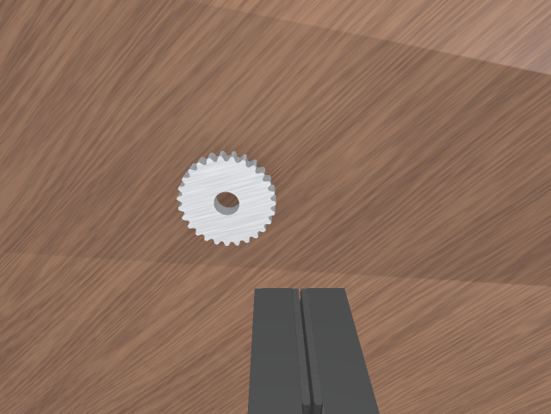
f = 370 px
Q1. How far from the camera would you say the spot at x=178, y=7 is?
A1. 16.9 centimetres.

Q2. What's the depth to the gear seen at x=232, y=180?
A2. 19.5 centimetres.

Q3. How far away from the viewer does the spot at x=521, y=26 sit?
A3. 17.1 centimetres.

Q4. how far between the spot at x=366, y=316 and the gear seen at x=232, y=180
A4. 13.2 centimetres.

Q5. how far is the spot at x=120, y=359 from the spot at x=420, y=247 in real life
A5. 22.1 centimetres.

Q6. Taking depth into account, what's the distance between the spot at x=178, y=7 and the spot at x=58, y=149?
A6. 9.9 centimetres.

